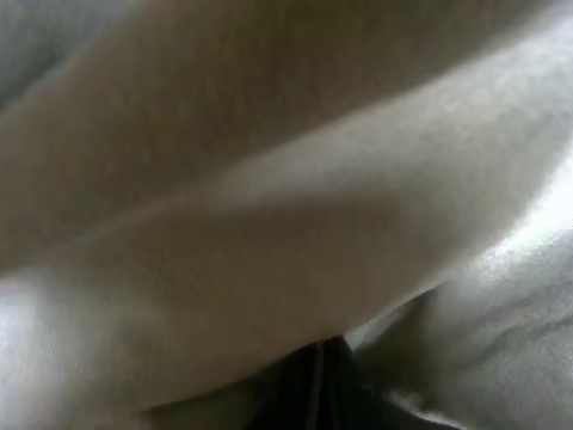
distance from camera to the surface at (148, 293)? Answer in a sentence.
The distance between the lens and the surface at (148, 293) is 10.9 centimeters.
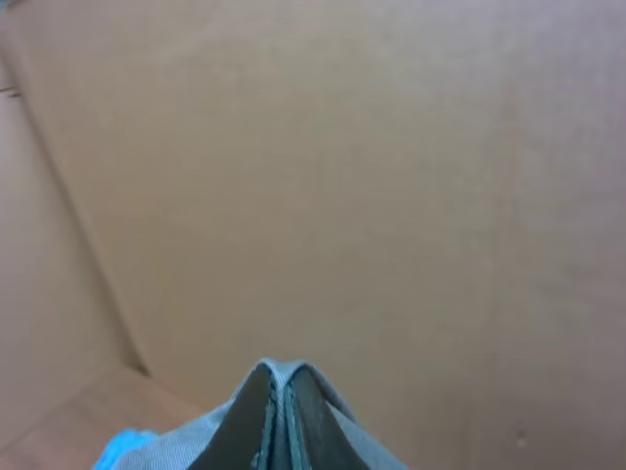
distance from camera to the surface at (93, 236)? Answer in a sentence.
The distance between the lens and the surface at (93, 236) is 79.5 centimeters.
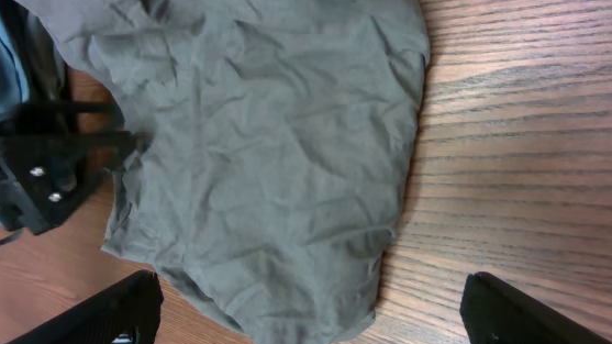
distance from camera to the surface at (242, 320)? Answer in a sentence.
The distance between the lens and the surface at (242, 320) is 24.4 centimeters.
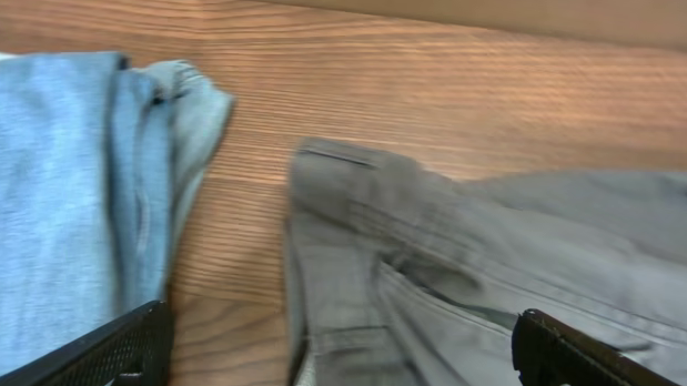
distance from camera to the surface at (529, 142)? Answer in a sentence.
The distance between the lens and the surface at (529, 142) is 29.5 centimeters.
